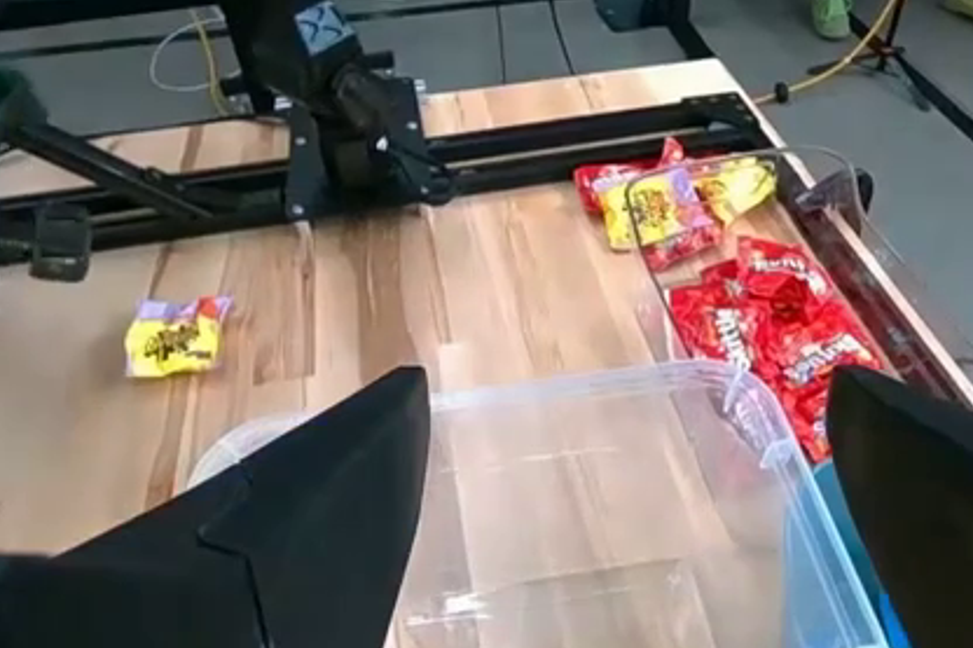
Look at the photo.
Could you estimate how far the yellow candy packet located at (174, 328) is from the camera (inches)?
21.8 inches
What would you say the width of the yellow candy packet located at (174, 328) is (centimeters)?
6.5 centimeters
